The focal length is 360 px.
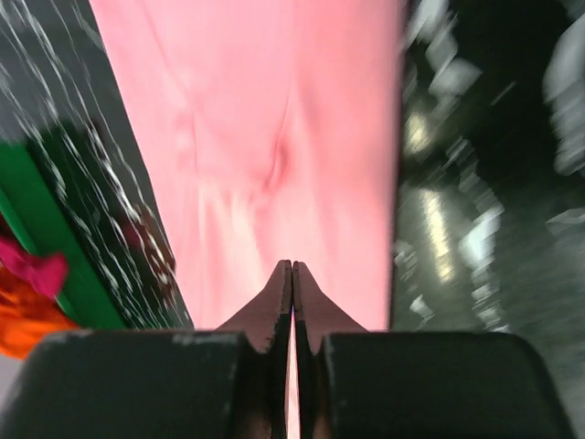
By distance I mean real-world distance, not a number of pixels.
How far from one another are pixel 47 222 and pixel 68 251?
0.05 m

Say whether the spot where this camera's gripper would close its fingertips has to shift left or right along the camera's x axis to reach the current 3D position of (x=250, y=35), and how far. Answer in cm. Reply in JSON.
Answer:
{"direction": "left", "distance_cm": 2.0}

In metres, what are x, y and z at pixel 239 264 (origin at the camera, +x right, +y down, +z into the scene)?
(-0.043, 0.031, 0.272)

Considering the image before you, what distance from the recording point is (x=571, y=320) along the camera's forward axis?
147 millimetres

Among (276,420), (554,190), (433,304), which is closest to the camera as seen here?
(276,420)

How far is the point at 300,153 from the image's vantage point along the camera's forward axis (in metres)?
0.19

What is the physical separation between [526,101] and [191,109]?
18.2cm

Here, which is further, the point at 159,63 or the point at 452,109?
the point at 159,63

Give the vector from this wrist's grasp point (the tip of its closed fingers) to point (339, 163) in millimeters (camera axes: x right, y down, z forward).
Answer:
(23, -49, 28)

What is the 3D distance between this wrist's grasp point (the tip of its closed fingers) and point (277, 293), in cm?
4.3

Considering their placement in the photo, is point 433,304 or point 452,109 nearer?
point 452,109

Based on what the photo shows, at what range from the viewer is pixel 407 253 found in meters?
0.18

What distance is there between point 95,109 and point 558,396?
0.36 meters

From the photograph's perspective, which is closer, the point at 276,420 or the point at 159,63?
the point at 276,420

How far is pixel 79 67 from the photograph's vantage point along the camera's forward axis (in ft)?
0.97

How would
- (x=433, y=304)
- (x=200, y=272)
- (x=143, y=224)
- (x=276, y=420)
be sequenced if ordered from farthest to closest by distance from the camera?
(x=143, y=224)
(x=200, y=272)
(x=433, y=304)
(x=276, y=420)

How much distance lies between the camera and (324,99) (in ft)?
0.55

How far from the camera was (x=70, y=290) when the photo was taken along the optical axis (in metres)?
0.49

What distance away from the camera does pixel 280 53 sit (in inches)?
6.68

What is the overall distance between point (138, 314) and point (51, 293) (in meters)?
0.11

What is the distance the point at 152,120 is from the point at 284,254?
139 mm

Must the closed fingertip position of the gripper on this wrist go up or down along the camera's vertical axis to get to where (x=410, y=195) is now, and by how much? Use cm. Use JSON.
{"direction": "up", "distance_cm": 3.2}

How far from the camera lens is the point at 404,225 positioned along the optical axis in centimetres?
17.4

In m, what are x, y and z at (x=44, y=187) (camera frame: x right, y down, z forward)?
(-0.338, -0.048, 0.475)

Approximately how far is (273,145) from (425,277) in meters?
0.11

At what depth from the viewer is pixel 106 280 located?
512mm

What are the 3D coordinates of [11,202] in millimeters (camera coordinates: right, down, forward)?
(-354, -26, 440)
